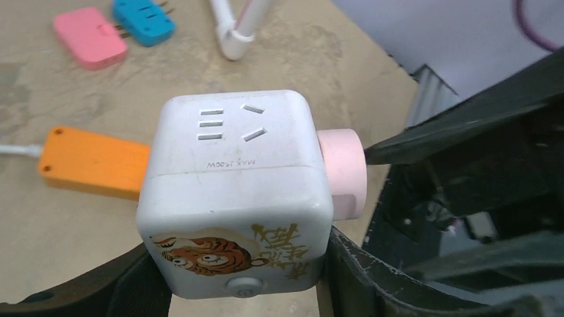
Operator: what is distance between the orange plastic power strip @ 92,162 and the white cube adapter @ 255,178
Robot: 258 millimetres
Operator: To grasp the white cube adapter, what opening width is needed?
Robot: 76 millimetres
Operator: How far does the camera sit from the orange plastic power strip?
Robot: 301 millimetres
